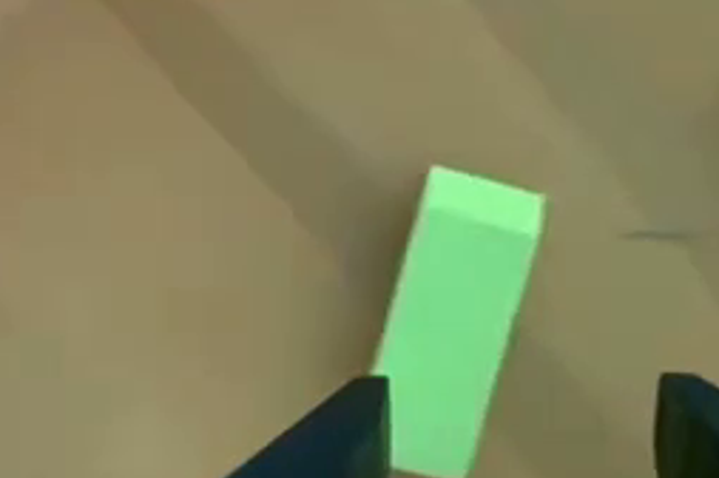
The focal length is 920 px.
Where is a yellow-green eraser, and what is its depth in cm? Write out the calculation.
Pixel: (476, 229)
Edge pixels: (408, 471), (491, 181)
Size in pixels = √((491 − 408)² + (471 − 181)²) = 302 px
Real size ≈ 4.9 cm
Depth = focal length × real size / size in pixels = 920 × 4.9 / 302 = 14.9 cm
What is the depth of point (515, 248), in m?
0.15
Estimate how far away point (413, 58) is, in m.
0.15
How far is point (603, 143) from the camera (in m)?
0.15
